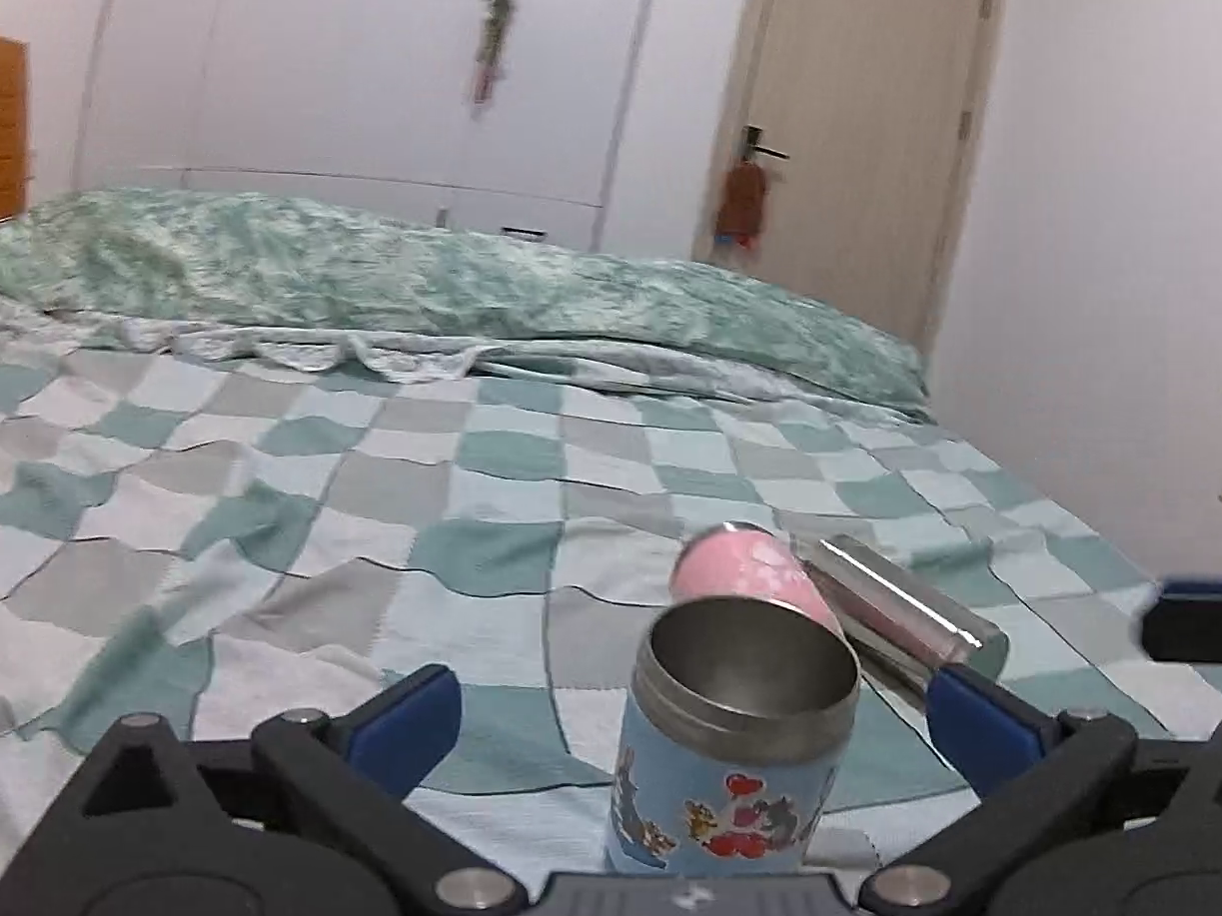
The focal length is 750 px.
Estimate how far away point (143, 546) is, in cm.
40.0
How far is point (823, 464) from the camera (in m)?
0.880
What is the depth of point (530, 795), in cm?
30.6
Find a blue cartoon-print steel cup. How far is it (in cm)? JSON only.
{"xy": [701, 724], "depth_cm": 22.7}
